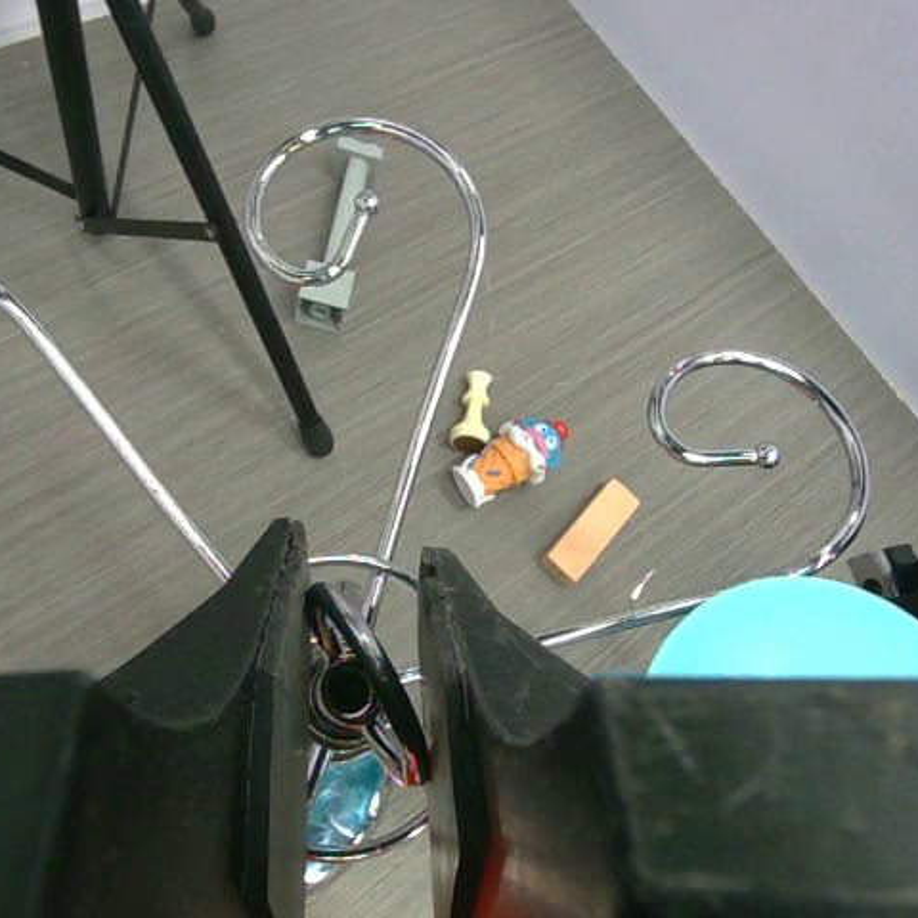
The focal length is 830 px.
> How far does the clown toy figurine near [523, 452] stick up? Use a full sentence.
In this pose, the height of the clown toy figurine near [523, 452] is 1.5 inches.
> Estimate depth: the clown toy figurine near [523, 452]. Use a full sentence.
The clown toy figurine near [523, 452] appears at a camera distance of 20.0 inches.
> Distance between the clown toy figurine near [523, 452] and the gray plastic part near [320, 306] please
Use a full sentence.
Taking depth into account, the clown toy figurine near [523, 452] and the gray plastic part near [320, 306] are 6.3 inches apart.
